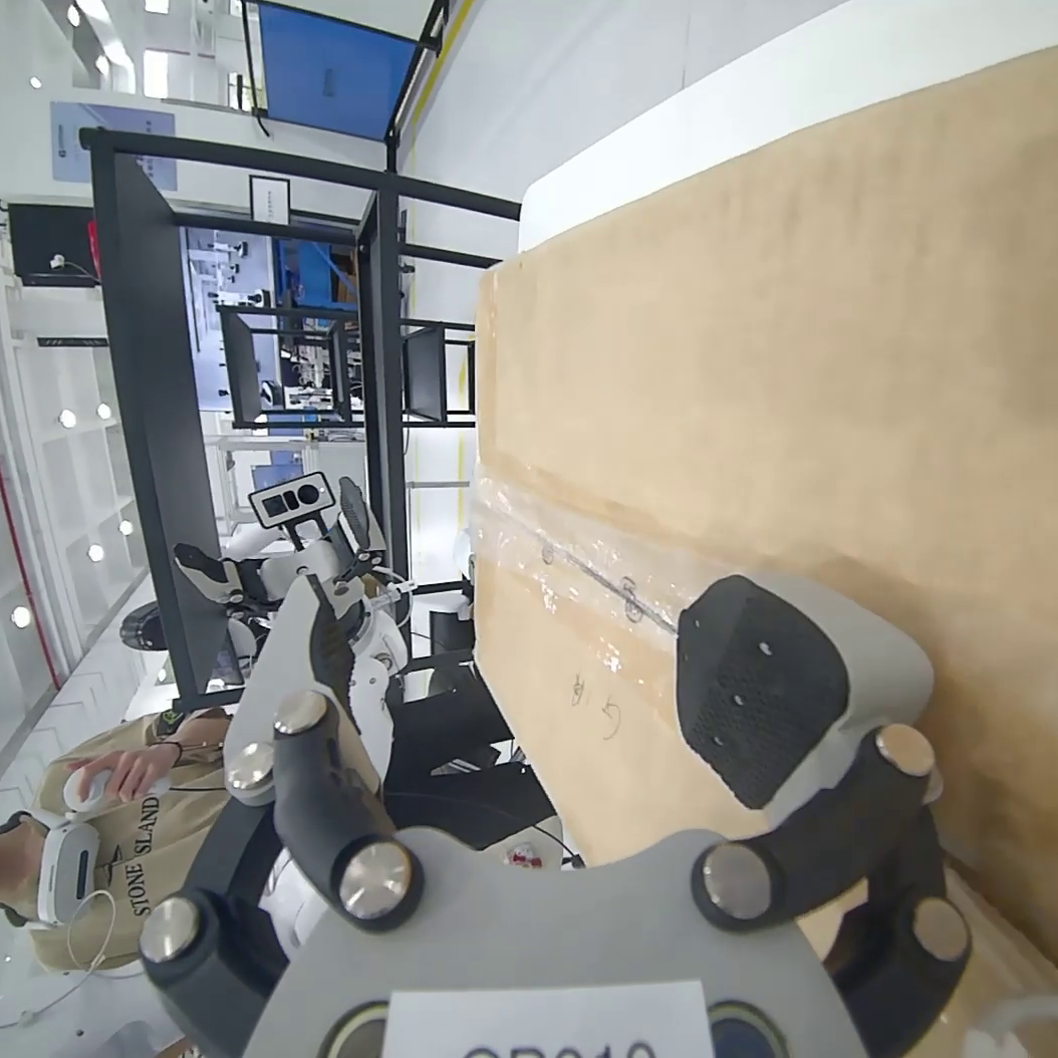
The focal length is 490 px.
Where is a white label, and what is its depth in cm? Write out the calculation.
Location: (623, 1019)
Opposite edges: (387, 1019), (707, 1019)
Size in the image = 707 − 387 = 320 px
True size ≈ 3.5 cm
Distance from the camera = focal length × true size ÷ size in the image = 490 × 3.5 ÷ 320 = 5.4 cm
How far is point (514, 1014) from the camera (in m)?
0.052
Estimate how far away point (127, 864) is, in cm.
73.0
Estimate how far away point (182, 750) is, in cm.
82.2
